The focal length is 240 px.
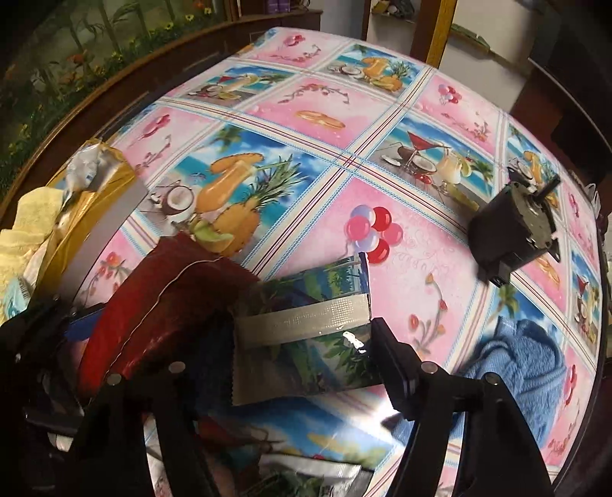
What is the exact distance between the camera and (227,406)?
11.4 cm

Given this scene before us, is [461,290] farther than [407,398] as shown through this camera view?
Yes

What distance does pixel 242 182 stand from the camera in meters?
0.176

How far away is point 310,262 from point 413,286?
70mm

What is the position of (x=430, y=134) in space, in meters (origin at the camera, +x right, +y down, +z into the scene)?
(0.142, -0.139, 0.208)

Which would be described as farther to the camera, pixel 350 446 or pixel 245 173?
pixel 245 173

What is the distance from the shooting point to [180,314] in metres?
0.107

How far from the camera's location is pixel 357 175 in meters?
0.178

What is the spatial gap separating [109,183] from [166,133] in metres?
0.121

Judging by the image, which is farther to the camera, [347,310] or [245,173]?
[245,173]

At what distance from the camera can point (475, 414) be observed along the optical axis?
51 millimetres

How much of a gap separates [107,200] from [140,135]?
15.1 centimetres

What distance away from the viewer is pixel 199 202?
0.170 meters

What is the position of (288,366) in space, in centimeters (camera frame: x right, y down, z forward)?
(-0.7, 5.0, 10.3)

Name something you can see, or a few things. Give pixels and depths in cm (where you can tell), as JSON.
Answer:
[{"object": "green printed packet", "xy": [317, 340], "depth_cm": 10.4}, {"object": "blue towel", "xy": [524, 363]}, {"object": "black motor", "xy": [516, 237]}]

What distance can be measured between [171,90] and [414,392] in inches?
18.31

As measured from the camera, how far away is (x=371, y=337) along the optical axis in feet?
0.339

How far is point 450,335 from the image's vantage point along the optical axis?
128 mm
